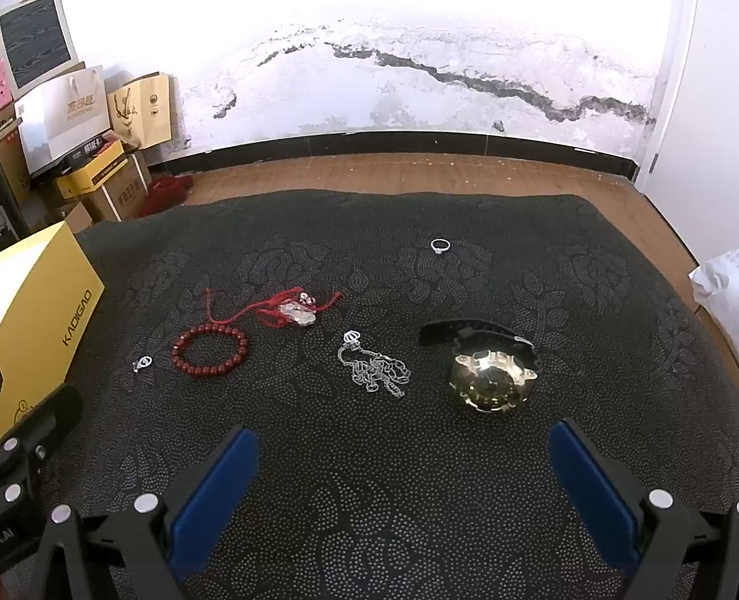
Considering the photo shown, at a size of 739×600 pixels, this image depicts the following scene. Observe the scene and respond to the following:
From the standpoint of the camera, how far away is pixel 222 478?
0.09 meters

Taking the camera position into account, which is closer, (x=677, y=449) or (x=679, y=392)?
(x=677, y=449)

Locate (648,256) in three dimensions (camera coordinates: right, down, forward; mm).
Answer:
(1004, -182, 991)

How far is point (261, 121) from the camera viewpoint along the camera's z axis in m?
1.42

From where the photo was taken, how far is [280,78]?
127.5 cm

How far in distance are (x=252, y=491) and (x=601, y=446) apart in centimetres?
24.7

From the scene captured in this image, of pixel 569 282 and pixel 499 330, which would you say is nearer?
pixel 499 330

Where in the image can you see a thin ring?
[439, 245]

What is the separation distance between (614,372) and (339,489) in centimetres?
23.4

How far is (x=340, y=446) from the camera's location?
221mm

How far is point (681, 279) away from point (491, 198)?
1.08 metres

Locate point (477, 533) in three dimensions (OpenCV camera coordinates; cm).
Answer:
(6.3, 14.1, 17.3)

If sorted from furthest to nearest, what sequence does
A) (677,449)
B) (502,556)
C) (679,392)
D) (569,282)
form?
(569,282), (679,392), (677,449), (502,556)

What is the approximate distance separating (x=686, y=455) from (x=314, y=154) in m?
1.66

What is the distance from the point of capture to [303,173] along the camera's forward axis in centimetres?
144.3

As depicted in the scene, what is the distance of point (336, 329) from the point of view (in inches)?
11.38

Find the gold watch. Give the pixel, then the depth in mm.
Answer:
[488,382], 208 mm

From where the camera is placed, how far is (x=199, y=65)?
1.19m

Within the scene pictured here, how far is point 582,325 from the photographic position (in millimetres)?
272
